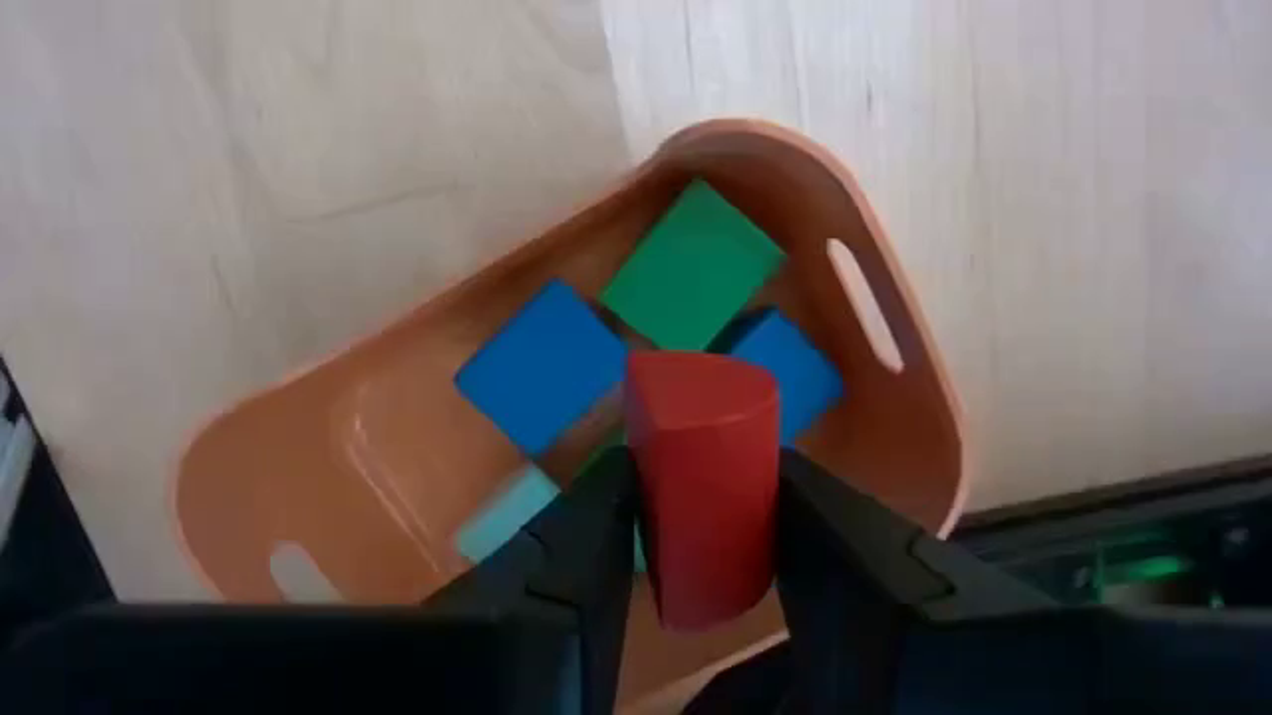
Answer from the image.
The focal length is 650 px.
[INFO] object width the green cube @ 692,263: 4.0 centimetres
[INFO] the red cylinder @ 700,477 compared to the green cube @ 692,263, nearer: the red cylinder
